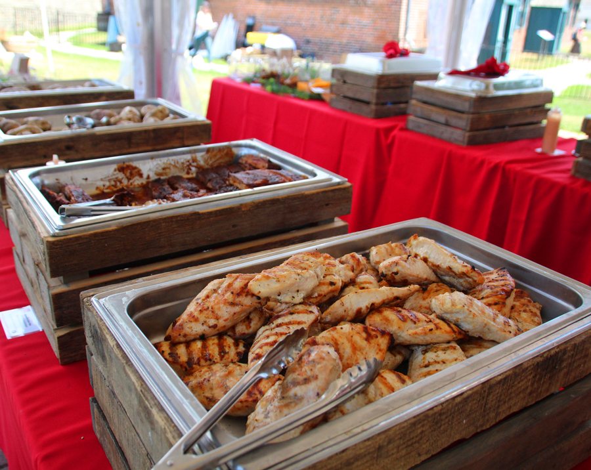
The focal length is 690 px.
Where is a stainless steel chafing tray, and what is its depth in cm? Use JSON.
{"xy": [160, 168], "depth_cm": 136.7}
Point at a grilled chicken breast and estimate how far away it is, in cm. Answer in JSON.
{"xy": [412, 326], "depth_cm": 88.0}
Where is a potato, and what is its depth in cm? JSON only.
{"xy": [25, 130], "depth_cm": 154.8}
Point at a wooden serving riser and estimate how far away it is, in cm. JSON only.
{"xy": [173, 230], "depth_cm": 113.0}
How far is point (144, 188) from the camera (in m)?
1.345
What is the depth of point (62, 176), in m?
1.272
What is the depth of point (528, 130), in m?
1.803
